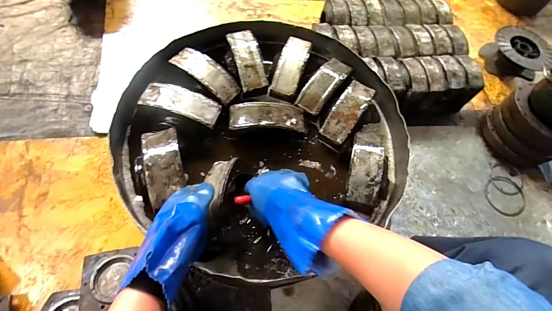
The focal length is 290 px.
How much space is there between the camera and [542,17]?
5.027 feet

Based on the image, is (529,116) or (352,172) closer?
(352,172)

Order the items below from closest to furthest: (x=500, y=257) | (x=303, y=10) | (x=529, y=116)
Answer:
(x=500, y=257) < (x=529, y=116) < (x=303, y=10)

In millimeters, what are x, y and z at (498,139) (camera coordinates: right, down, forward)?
(783, -57, 1003)

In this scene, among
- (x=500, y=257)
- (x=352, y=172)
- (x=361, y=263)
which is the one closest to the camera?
(x=361, y=263)

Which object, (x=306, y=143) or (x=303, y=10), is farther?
(x=303, y=10)

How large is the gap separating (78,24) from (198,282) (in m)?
1.211

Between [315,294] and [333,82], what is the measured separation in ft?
1.844

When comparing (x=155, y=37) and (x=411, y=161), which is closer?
(x=411, y=161)

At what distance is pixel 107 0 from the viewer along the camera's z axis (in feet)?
4.175

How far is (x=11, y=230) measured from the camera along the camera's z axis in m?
0.855

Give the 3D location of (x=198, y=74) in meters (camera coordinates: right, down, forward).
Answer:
(-0.165, -0.171, 0.605)

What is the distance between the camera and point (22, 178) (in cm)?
92.2

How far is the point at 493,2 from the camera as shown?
1.496m

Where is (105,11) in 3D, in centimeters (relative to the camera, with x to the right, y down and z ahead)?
(-74.4, -62.8, 124.3)

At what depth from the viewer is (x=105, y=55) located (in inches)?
45.45

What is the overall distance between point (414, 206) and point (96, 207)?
39.59 inches

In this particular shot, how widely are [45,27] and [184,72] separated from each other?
1.042 metres

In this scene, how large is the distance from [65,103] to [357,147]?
1.071m

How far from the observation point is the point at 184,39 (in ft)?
2.128

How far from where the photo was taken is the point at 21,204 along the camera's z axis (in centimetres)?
88.4

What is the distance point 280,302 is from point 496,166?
88.5 centimetres

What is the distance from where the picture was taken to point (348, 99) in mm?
617
